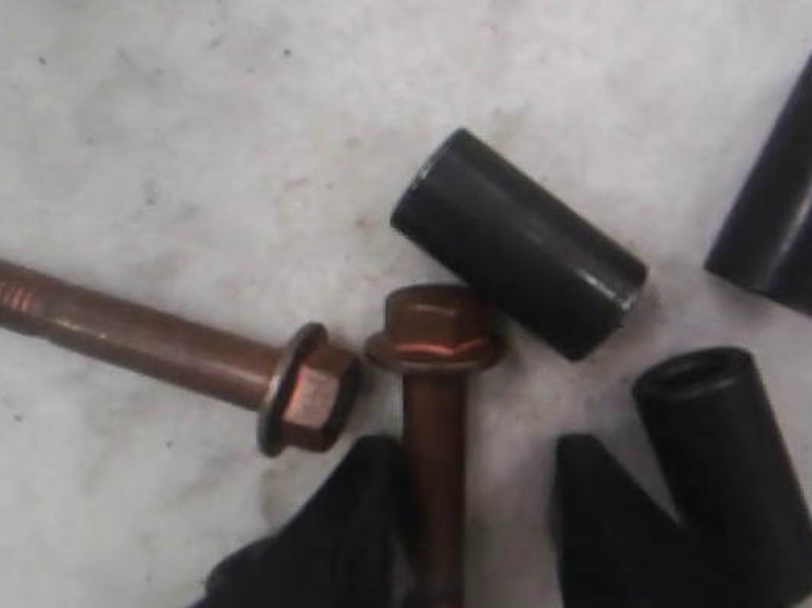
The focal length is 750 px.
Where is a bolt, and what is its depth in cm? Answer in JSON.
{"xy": [301, 386], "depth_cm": 9.9}
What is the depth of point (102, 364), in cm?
11.7
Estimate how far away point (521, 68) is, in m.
0.108
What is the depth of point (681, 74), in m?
0.107
